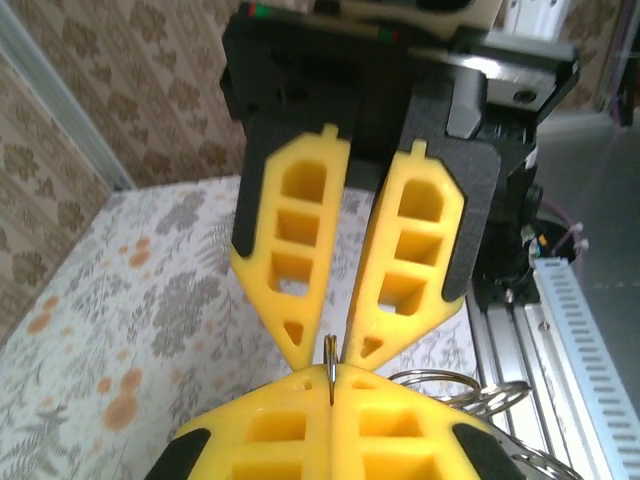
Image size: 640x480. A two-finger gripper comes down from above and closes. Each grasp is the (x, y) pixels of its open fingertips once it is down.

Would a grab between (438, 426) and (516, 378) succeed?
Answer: Yes

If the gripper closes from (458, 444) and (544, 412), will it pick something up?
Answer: No

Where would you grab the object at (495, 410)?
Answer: [[450, 412], [535, 384]]

